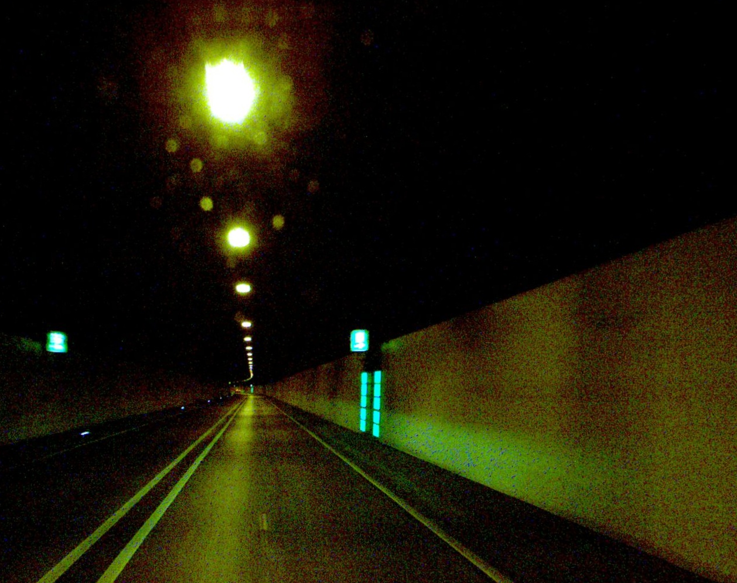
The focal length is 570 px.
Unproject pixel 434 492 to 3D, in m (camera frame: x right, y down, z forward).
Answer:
(0.88, 2.77, 7.95)

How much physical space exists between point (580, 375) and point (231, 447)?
1042 centimetres

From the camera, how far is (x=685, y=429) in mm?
4952

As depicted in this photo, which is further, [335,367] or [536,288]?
[335,367]

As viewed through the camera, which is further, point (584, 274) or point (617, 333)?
point (584, 274)

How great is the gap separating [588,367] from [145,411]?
28433 mm

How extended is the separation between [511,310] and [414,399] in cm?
460

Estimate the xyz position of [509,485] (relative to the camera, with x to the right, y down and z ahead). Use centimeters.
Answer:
(175, 247, 753)

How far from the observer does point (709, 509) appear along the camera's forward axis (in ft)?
15.0

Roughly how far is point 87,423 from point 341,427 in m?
9.54

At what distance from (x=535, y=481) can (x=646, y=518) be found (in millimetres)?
1891

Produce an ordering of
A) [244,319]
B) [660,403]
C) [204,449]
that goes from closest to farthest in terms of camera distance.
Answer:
1. [660,403]
2. [204,449]
3. [244,319]

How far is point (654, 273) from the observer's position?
5.53 metres

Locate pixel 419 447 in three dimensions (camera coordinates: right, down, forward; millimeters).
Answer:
(953, 3077, 11502)

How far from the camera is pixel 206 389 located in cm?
6966

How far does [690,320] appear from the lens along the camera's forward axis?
199 inches

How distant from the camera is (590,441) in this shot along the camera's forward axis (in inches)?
239

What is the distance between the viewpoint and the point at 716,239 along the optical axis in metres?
4.92

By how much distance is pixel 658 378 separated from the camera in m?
5.30

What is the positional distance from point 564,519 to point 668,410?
6.26 ft

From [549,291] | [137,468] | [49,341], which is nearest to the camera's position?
[549,291]

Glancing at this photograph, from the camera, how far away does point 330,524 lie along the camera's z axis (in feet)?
20.7

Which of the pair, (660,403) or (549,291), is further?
(549,291)
